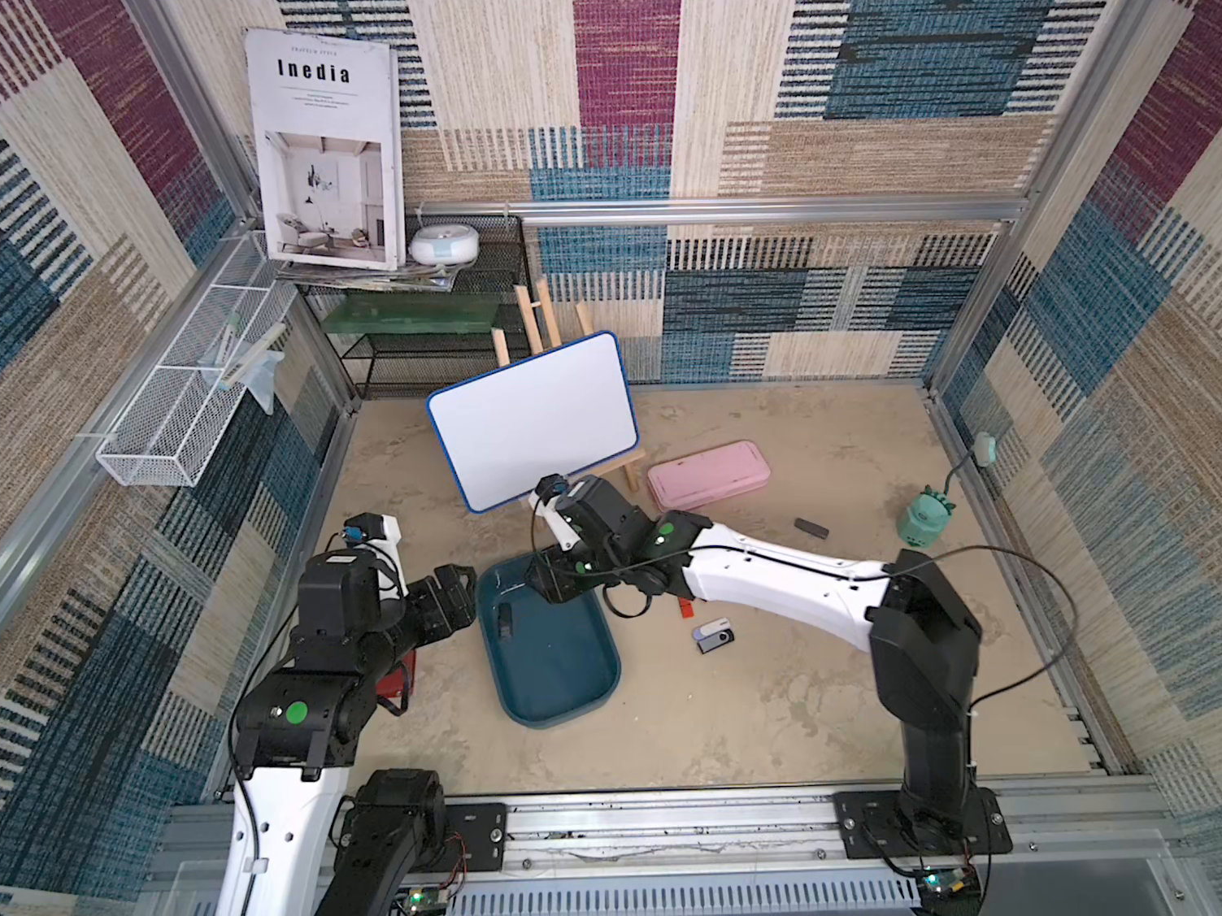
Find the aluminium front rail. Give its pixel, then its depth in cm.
(739, 853), 74.3 cm
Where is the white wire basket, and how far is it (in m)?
(167, 433), 0.715 m
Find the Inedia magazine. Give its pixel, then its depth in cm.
(330, 108), 77.2 cm
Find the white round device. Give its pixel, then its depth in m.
(439, 243), 0.888 m
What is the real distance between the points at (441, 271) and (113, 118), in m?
0.387
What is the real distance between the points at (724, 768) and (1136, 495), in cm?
64.1
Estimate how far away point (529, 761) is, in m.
0.813
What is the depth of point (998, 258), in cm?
103.5
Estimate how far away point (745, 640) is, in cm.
90.4
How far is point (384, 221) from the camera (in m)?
0.828
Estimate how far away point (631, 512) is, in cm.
66.2
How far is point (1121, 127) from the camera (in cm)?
80.4
